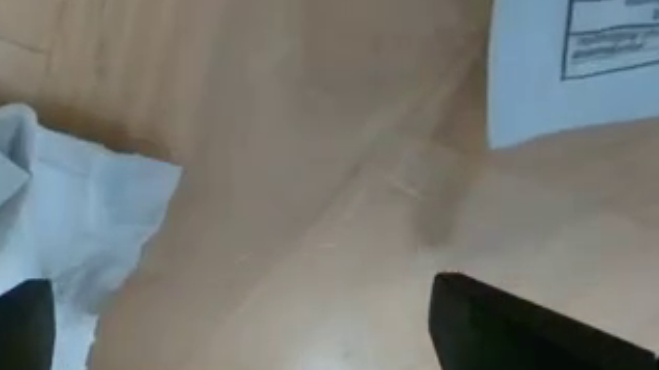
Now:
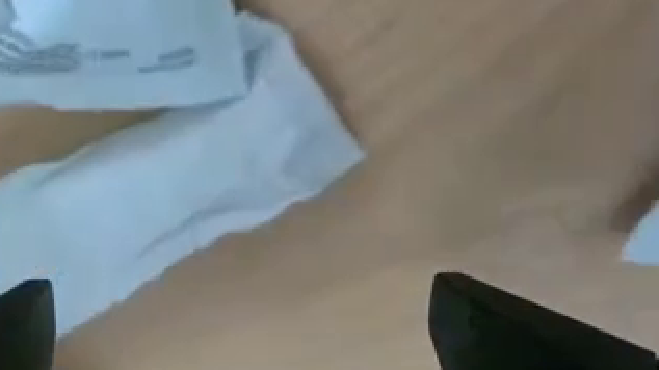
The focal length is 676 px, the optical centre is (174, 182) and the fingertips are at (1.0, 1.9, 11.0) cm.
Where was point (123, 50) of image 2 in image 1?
out of view
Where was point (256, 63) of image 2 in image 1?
[21, 145]
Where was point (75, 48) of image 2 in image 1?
out of view
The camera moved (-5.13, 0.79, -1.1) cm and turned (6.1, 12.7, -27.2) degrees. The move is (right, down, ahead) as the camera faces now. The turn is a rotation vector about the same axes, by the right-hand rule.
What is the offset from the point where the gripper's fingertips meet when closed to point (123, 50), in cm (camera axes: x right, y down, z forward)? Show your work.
Match in image 1: out of view, so can't triangulate
Depth by eye ≈ 9.6 cm
Right of the camera = (x − centre x) × depth / focal length = (123 − 174) × 9.6 / 676 = -0.7 cm
Down from the camera = (y − centre y) × depth / focal length = (50 − 182) × 9.6 / 676 = -1.9 cm
Offset = (right, down, depth) − fingertips = (-0.7, -1.9, 9.6) − (1.0, 1.9, 11.0) = (-1.7, -3.8, -1.4) cm
If I closed now, would that point be between the fingertips? no
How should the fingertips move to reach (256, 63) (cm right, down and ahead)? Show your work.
Match in image 1: (21, 145)
Lens distortion: small
Corrected for the turn = (21, 145) rotated by (-6.1, -12.7, 27.2) degrees = (-120, 107)
Shift in x = -120 − 256 = -376 px
Pixels from centre = -120 − 174 = -294 px
Depth = (focal length × move right − pixels from centre × move ahead) / shift = (676 × (-5.13) − (-294) × (-1.1)) / (-376) = (-3467.88 − 323.4) / (-376) = -3791.28 / (-376) = 10.1 cm
Right of the camera = (x − centre x) × depth / focal length = (256 − 174) × 10.1 / 676 = 1.2 cm
Down from the camera = (y − centre y) × depth / focal length = (63 − 182) × 10.1 / 676 = -1.8 cm
Offset = (right, down, depth) − fingertips = (1.2, -1.8, 10.1) − (1.0, 1.9, 11.0) = (0.2, -3.7, -0.9) cm
If I closed now, would that point be between the fingertips? no
